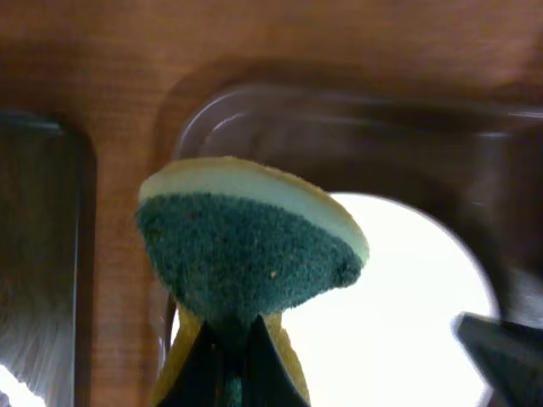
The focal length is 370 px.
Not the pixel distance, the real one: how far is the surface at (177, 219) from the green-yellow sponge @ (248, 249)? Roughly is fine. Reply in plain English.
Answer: Best guess: 17 mm.
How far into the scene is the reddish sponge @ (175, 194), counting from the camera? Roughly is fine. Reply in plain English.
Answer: I can't spot any reddish sponge.
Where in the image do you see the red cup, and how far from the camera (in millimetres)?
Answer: I don't see the red cup anywhere in the frame.
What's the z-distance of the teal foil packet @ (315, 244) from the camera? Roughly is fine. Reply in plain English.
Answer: I can't find the teal foil packet in this picture.
